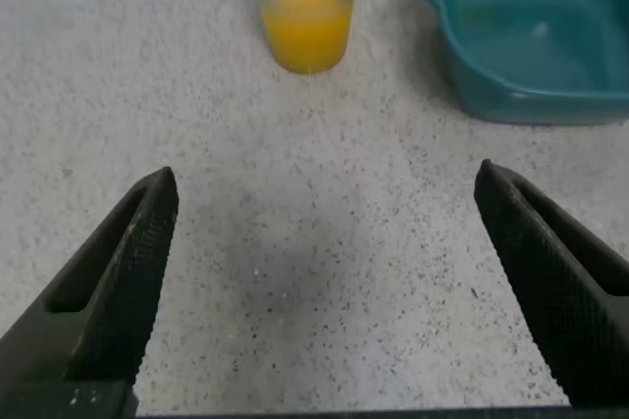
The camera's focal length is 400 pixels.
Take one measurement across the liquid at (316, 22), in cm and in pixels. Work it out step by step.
True size ~ 7.0 cm
Edges: (264, 22), (349, 22)
Size in the image = 349 - 264 = 85 px
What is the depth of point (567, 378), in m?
0.09
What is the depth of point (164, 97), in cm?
36.6
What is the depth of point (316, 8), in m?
0.29
